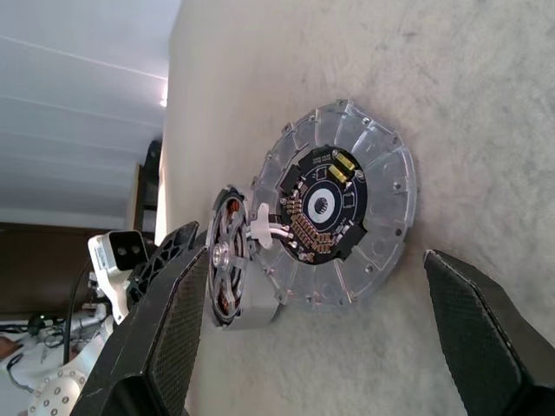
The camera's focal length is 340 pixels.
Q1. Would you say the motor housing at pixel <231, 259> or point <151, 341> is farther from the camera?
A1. the motor housing at pixel <231, 259>

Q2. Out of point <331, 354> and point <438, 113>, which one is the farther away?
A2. point <331, 354>

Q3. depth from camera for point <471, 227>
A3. approximately 9.9 cm

